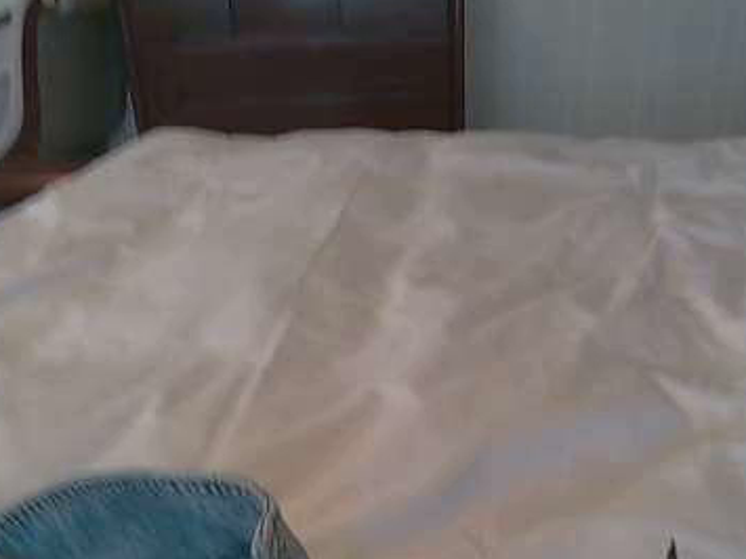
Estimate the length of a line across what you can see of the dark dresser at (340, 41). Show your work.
Real size ≈ 112.8 cm
Edges: (127, 44), (464, 40)
Apparent size = sqrt((464 - 127)^2 + (44 - 40)^2) = 337 px
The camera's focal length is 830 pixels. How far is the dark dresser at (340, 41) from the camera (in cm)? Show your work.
Distance from the camera = focal length * real size / apparent size = 830 * 112.8 / 337 = 277.8 cm
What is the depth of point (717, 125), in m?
3.194
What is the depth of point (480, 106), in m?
3.233
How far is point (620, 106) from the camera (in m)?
3.197
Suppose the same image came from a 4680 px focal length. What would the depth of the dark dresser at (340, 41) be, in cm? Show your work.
Distance from the camera = focal length * real size / apparent size = 4680 * 112.8 / 337 = 1566.5 cm
